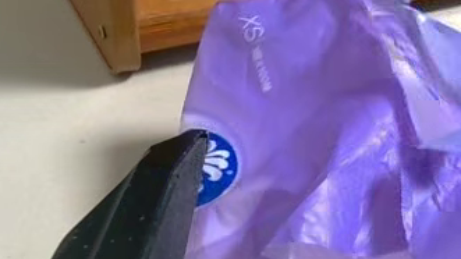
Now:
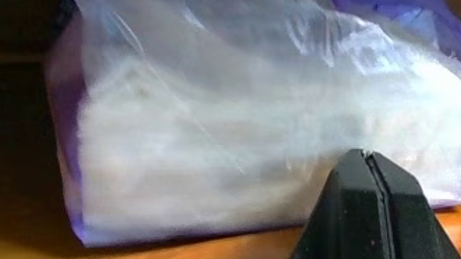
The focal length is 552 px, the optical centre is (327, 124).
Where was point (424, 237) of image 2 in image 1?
on the gripper
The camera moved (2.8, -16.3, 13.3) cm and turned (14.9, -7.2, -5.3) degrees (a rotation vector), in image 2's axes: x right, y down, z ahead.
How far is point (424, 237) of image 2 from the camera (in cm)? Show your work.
Match in image 1: it moves with the camera, so can't triangulate
Depth ≈ 8.3 cm
